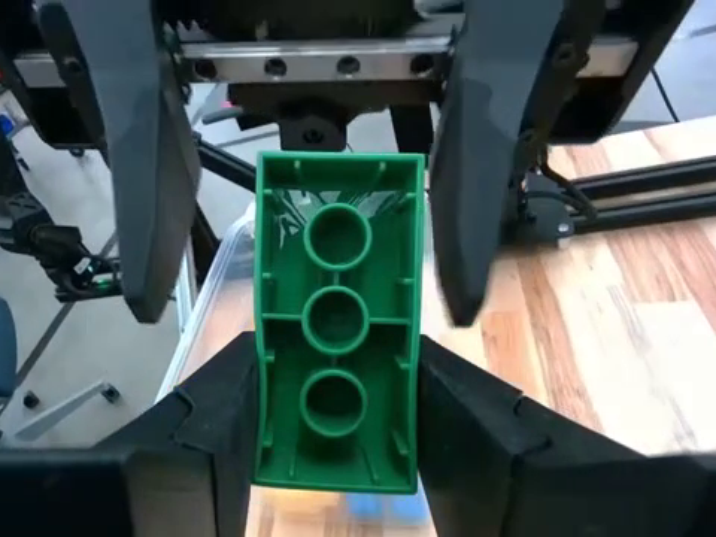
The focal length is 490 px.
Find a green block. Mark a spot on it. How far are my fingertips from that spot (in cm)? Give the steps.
Where the fingertips would meet: pixel (333, 353), depth ≈ 10.9 cm
Green block: pixel (364, 427), depth ≈ 9.9 cm
Ahead = object depth - fingertip depth = 9.9 - 10.9 = -1.0 cm
Right of the fingertips ≈ 0.6 cm
Down from the fingertips ≈ 1.4 cm
Straight-line distance = sqrt(ahead^2 + right^2 + down^2) = sqrt((-1.0)^2 + 0.6^2 + 1.4^2) = 1.8 cm
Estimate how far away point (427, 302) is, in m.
0.513
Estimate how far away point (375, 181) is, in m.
0.102
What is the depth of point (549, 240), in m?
0.498
